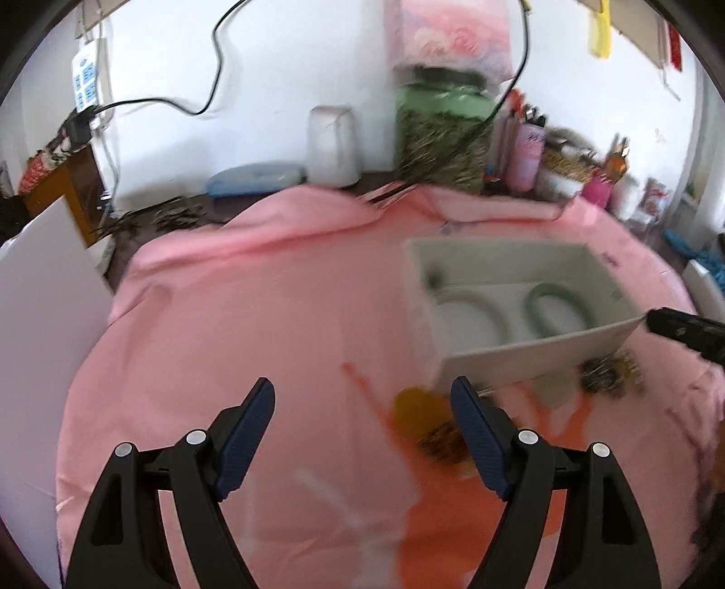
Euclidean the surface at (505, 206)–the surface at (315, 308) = 10.4 in.
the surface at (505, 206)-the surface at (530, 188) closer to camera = The surface at (505, 206).
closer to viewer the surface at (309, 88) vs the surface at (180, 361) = The surface at (180, 361).
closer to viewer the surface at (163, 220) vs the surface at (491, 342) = The surface at (491, 342).
